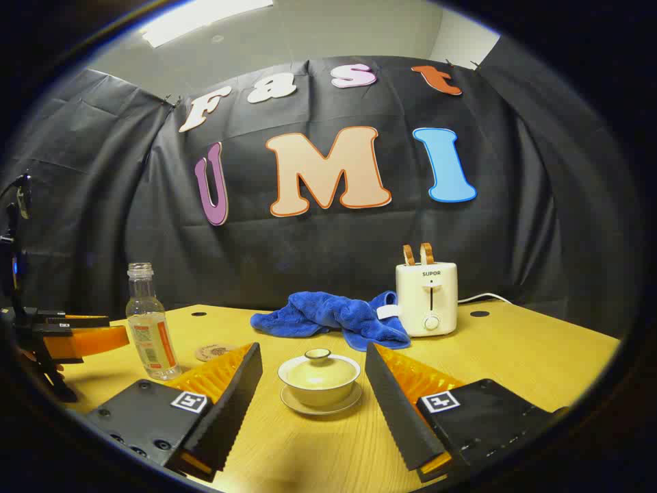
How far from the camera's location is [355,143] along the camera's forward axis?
0.66 meters

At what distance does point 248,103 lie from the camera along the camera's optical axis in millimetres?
739

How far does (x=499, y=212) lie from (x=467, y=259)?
0.21 metres

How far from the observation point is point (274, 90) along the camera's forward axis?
74.4 cm

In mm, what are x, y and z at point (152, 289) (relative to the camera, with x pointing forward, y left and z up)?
(229, 244, -67)

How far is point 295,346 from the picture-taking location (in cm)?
42.7

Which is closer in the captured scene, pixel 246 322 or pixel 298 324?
pixel 298 324

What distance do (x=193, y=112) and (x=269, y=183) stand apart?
0.76m

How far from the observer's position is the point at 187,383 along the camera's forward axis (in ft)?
0.24

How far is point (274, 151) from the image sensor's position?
0.69 meters

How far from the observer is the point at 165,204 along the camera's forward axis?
2.408ft

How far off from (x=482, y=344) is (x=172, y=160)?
1277 millimetres

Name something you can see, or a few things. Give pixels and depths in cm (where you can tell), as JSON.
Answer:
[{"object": "white toaster", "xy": [427, 298], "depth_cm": 41.0}, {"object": "crumpled blue cloth", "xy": [331, 316], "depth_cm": 48.0}, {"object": "pale yellow teacup", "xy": [319, 378], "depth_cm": 18.5}, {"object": "round cork coaster", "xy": [213, 352]}, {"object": "bottle", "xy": [150, 323], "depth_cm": 20.6}]

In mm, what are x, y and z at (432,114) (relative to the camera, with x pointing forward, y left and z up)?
(627, -402, 569)

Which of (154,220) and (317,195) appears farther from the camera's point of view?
(154,220)

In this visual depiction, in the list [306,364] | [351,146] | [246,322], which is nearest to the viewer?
[306,364]

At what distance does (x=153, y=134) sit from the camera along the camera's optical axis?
0.78 metres

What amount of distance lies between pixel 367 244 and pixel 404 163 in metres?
0.33
